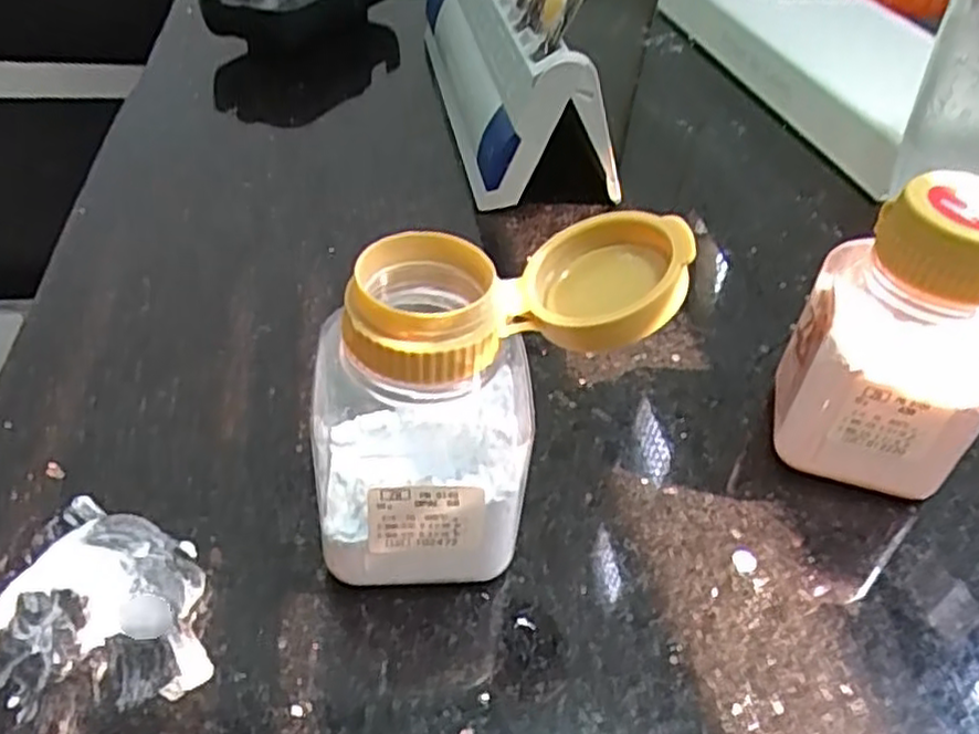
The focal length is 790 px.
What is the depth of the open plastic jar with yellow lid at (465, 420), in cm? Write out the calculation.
Edge pixels: (325, 320), (670, 320)
Physical size ≈ 6.8 cm
Size in the image = 670 - 325 = 345 px
Depth = focal length * physical size / size in the image = 790 * 6.8 / 345 = 15.6 cm
